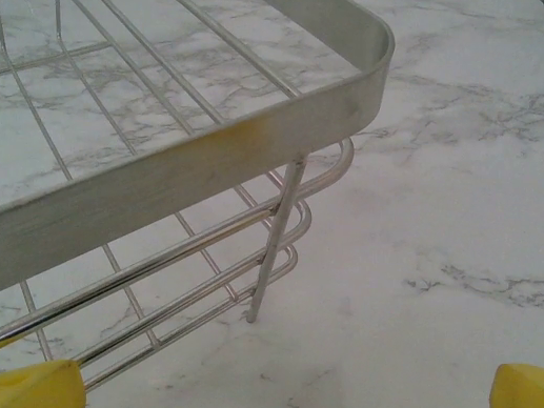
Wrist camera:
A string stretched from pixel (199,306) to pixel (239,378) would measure 35 mm.
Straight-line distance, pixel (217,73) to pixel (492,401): 258 mm.
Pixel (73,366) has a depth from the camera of 90 mm.
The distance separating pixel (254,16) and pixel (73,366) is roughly 325 mm.
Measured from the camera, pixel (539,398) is 74 mm away.
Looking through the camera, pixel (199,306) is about 170 mm away.
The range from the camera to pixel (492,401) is 90 mm.
